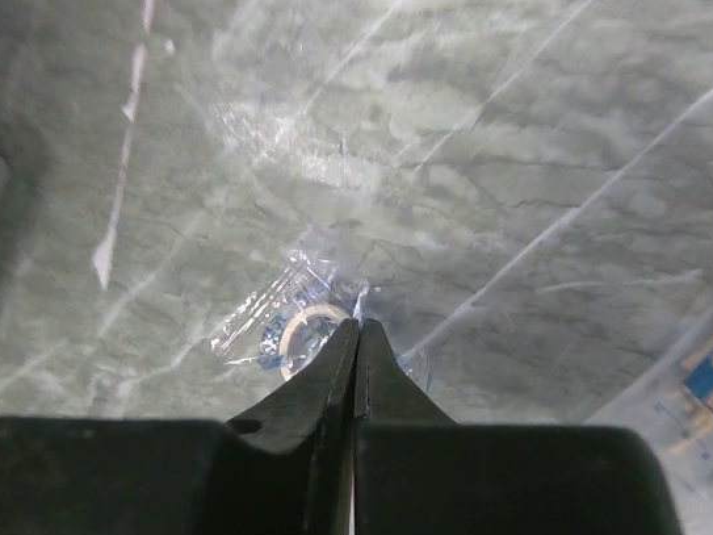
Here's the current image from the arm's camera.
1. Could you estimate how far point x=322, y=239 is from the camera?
approximately 166mm
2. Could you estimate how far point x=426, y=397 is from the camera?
approximately 88mm
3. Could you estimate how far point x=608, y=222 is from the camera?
approximately 145mm
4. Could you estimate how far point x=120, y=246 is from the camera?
approximately 183mm
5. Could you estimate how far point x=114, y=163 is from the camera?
approximately 171mm
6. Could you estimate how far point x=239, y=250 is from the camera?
approximately 174mm
